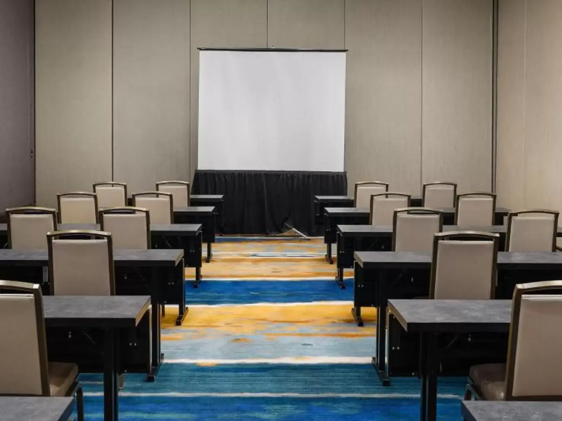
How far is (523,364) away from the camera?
283 cm

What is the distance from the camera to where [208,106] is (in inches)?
450

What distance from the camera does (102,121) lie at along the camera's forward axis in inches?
468

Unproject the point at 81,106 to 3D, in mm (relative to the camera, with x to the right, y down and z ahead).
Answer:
(-3128, -1624, 11866)

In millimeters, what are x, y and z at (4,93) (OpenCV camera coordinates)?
(-3797, -1599, 10360)

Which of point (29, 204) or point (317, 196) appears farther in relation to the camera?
point (29, 204)

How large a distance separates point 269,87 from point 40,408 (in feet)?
31.6

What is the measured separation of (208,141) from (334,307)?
555 cm

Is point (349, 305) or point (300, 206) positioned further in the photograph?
point (300, 206)

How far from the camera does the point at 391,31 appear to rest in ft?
38.9

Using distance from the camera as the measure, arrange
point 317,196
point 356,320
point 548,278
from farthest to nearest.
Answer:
point 317,196 → point 356,320 → point 548,278

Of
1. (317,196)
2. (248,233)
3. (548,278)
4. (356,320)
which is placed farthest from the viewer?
(248,233)

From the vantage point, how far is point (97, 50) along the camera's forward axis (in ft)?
38.6

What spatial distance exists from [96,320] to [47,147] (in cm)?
932

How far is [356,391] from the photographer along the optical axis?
172 inches

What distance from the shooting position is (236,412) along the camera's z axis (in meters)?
4.01

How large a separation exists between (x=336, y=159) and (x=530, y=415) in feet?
31.2

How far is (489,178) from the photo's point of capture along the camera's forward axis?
1205cm

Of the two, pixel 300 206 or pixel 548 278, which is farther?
pixel 300 206

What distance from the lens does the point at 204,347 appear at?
5.19 metres

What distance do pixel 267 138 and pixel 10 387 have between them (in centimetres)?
874

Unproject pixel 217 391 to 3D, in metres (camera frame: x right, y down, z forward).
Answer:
(-0.35, 0.99, 4.32)

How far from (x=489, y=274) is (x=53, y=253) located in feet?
7.61
